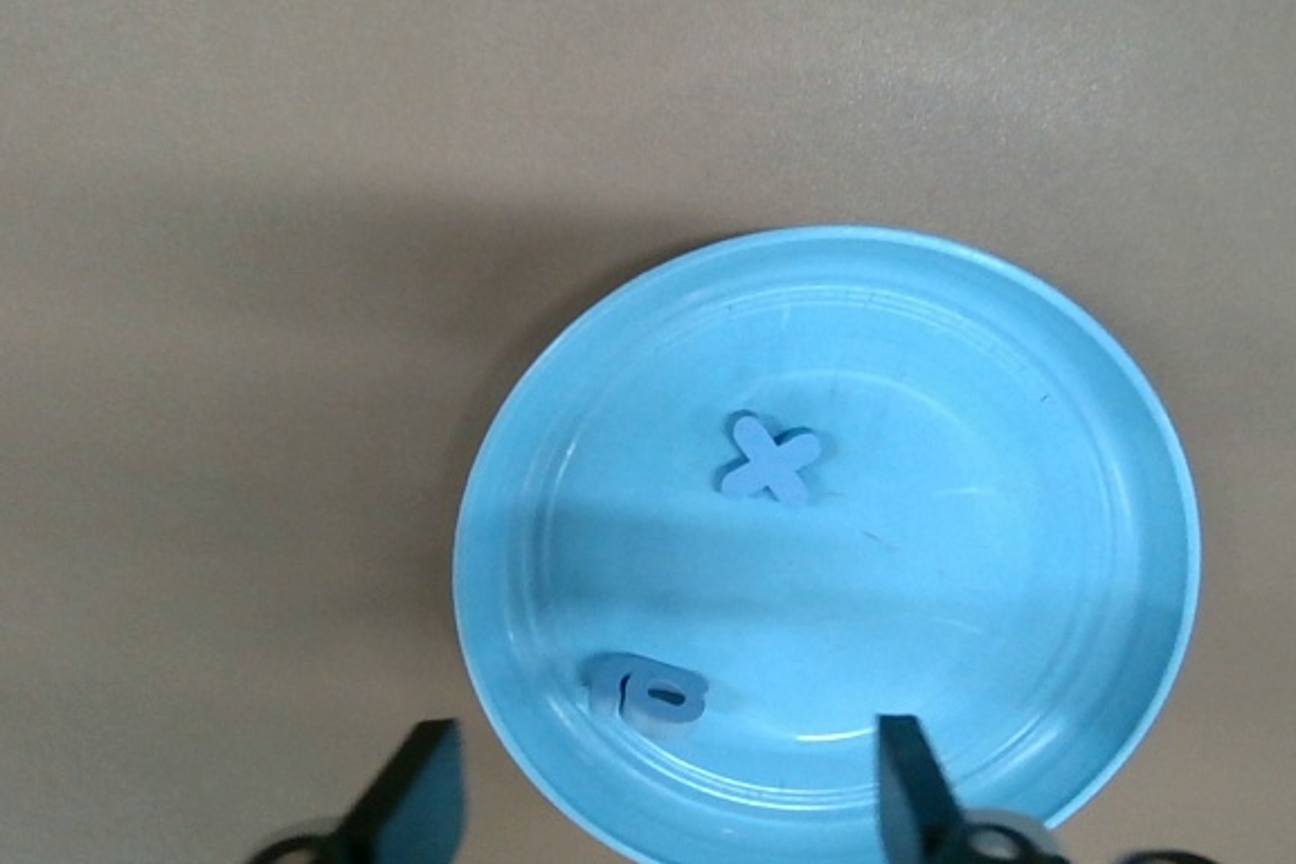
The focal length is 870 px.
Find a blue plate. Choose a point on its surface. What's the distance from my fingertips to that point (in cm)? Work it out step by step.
Where the fingertips would meet: pixel (667, 748), depth ≈ 16.4 cm
Blue plate: pixel (1013, 563), depth ≈ 24.9 cm
Forward = object depth − fingertip depth = 24.9 − 16.4 = 8.5 cm
Right of the fingertips ≈ 9.3 cm
Down from the fingertips ≈ -2.2 cm
Straight-line distance = √(forward² + right² + down²) = √(8.5² + 9.3² + (-2.2)²) = 12.8 cm
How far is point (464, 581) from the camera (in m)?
0.232
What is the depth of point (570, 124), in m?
0.221
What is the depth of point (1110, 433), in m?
0.229
